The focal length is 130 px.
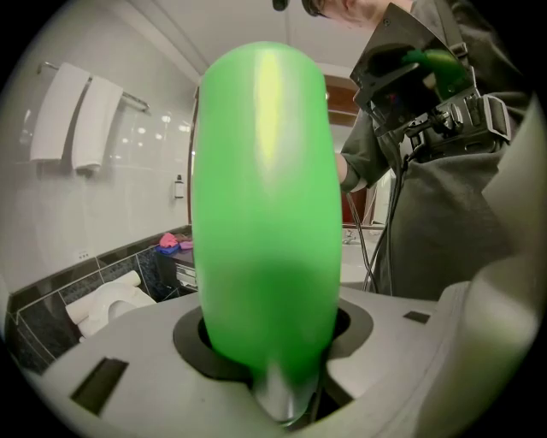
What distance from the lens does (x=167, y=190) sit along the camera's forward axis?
0.72 meters

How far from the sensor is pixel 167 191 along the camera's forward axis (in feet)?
2.38

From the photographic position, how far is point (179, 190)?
774 mm

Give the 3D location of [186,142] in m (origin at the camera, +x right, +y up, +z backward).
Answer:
(-0.668, 0.569, -0.827)

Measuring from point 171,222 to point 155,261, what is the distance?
287mm

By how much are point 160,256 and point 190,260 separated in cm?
23.9

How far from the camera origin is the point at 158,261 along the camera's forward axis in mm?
633

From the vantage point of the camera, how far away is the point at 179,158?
0.79 m

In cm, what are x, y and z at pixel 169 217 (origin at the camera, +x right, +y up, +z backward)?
(-71.4, -2.2, -76.4)

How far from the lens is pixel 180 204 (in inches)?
33.93

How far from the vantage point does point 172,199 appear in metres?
0.78

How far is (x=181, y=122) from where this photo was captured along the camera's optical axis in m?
0.73

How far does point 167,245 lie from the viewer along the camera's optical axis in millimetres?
652

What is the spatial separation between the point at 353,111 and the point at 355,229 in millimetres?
1123

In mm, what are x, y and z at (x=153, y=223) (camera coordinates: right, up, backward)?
(-736, -57, -634)

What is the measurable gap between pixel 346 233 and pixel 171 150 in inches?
60.07

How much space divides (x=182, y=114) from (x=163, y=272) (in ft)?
3.73
